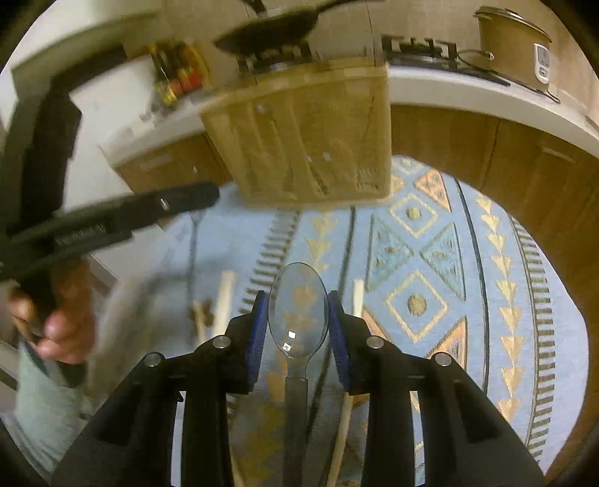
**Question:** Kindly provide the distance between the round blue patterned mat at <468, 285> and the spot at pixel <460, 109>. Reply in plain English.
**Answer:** Roughly 31 cm in a straight line.

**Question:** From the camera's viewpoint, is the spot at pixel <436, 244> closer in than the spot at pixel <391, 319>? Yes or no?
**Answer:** no

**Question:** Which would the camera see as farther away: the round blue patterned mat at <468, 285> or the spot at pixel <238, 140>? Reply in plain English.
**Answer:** I'd go with the spot at pixel <238, 140>.

